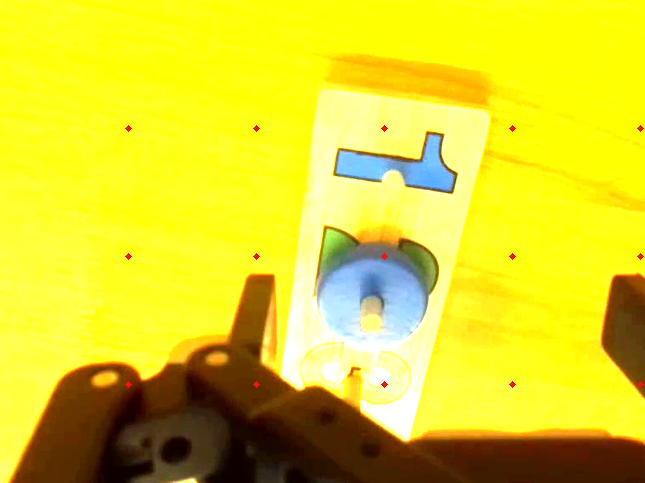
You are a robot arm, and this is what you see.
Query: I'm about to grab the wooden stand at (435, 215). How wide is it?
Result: approx. 5.3 centimeters
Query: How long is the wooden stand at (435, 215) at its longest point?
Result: approx. 10.8 centimeters
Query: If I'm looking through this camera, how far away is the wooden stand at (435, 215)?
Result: approx. 20.2 centimeters
